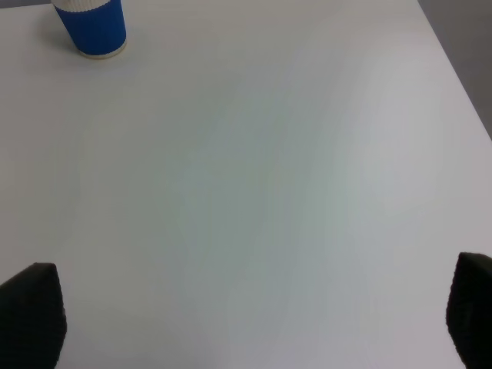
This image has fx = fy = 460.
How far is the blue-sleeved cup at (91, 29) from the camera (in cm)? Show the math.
Physical size: about 6.0 cm
Edge pixels: (66, 29), (125, 29)
Size in the image = 125 - 66 = 59 px
Depth = focal length * physical size / size in the image = 460 * 6.0 / 59 = 46.8 cm
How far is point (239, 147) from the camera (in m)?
0.42
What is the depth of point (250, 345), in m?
0.31
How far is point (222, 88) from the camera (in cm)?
47.5
